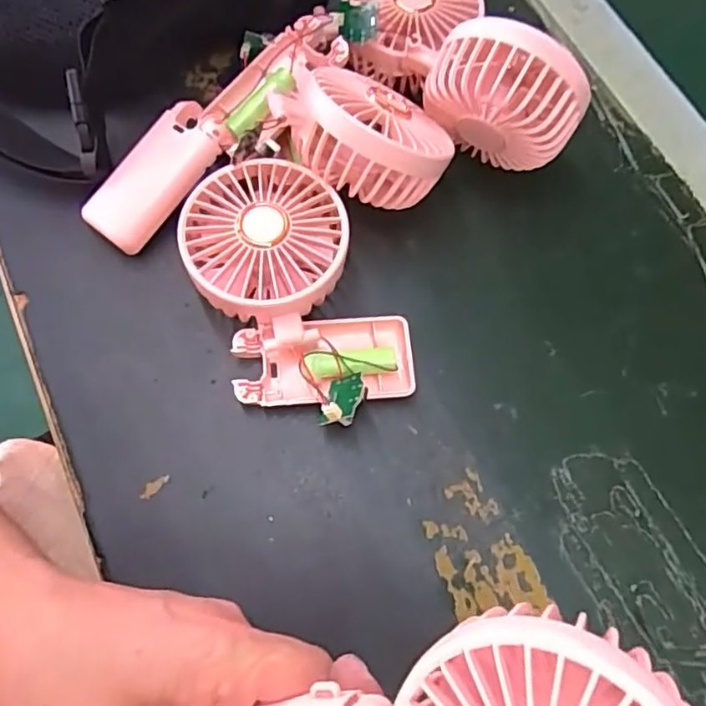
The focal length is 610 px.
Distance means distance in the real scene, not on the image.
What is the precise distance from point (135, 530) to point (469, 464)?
6.82 inches

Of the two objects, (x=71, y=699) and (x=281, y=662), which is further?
(x=281, y=662)

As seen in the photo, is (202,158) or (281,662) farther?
(202,158)

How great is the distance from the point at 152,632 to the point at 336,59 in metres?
0.31

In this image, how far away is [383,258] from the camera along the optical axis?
0.36 m

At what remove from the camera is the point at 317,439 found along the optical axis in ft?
1.06

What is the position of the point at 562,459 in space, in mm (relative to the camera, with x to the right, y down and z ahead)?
(111, 56, 326)

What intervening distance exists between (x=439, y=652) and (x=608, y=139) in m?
0.33

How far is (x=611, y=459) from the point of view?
1.071ft

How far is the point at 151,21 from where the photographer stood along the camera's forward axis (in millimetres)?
342

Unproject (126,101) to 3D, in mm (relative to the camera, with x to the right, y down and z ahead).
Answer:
(-147, -163, 383)

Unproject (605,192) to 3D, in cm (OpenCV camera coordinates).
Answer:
(15.5, -10.0, 37.6)

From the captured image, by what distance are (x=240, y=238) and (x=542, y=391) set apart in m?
0.18

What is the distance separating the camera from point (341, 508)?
31.2 cm

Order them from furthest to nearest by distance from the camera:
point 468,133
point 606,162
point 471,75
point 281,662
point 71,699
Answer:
point 606,162 → point 468,133 → point 471,75 → point 281,662 → point 71,699

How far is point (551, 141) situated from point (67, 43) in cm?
28.2

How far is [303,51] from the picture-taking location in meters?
0.36

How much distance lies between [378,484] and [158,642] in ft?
0.45

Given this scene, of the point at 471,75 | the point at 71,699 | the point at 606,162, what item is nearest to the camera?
the point at 71,699

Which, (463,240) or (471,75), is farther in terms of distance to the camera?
(463,240)

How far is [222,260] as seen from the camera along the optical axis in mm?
311

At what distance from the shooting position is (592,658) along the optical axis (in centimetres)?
16.3

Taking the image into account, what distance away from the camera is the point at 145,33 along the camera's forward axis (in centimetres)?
34.8
